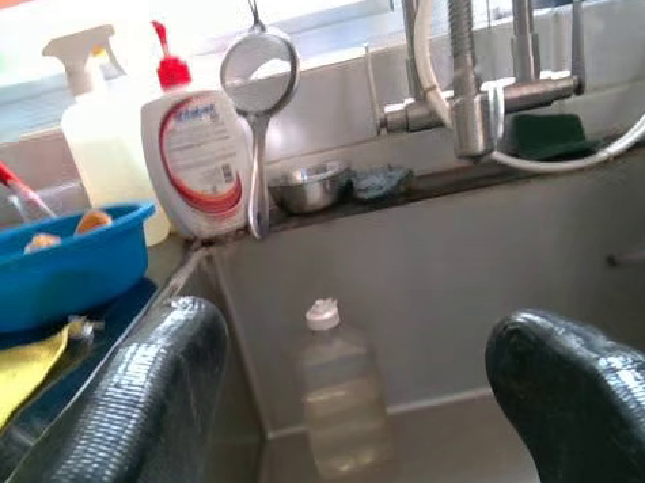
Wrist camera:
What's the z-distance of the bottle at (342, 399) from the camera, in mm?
Its depth is about 492 millimeters.
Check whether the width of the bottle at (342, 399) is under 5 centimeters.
no
